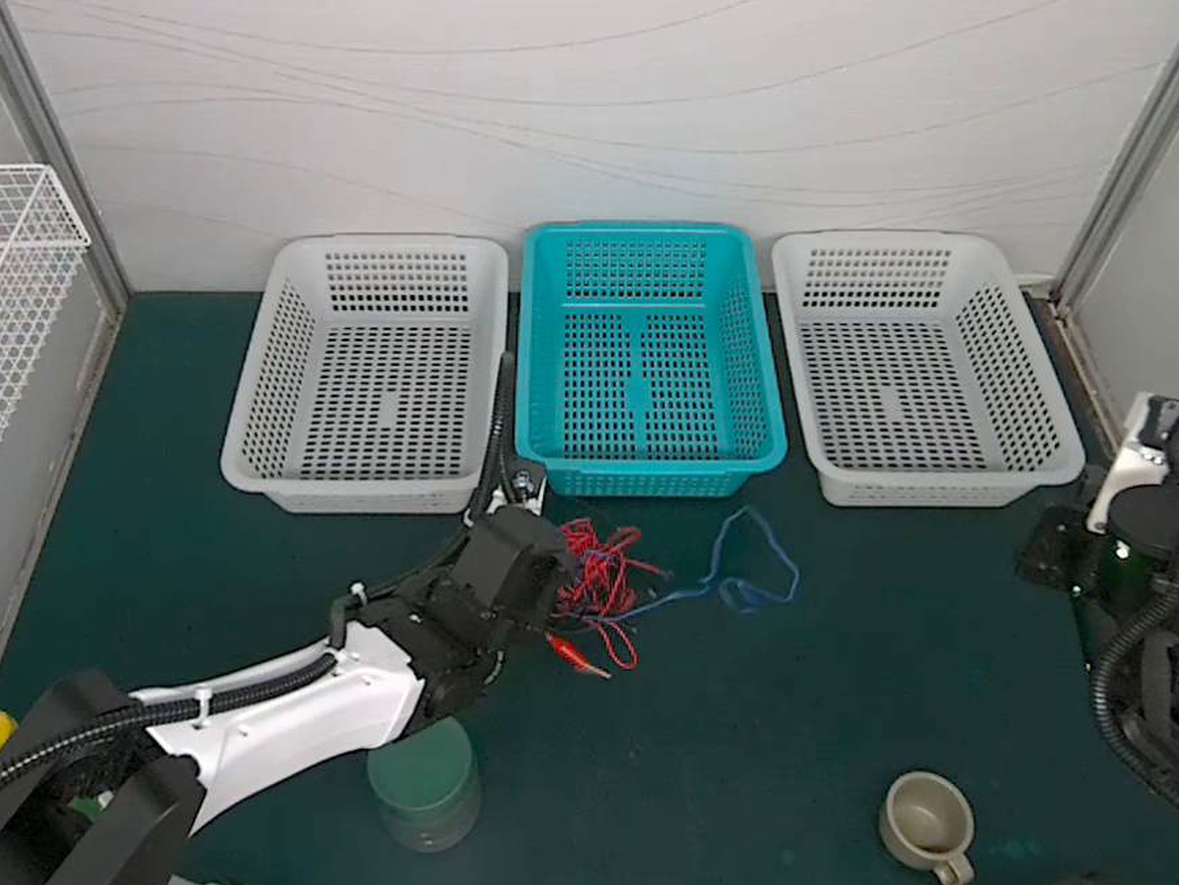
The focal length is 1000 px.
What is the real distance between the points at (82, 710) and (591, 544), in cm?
51.5
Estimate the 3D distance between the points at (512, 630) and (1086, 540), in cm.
37.6
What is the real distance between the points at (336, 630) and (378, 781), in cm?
22.6
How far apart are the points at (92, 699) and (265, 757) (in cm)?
9.1
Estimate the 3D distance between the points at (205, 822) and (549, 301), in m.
0.794
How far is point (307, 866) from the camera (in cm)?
83.7
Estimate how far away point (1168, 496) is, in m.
0.528
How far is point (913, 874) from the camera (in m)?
0.811
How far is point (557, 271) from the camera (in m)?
1.195
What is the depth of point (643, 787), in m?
0.870
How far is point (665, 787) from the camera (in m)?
0.865
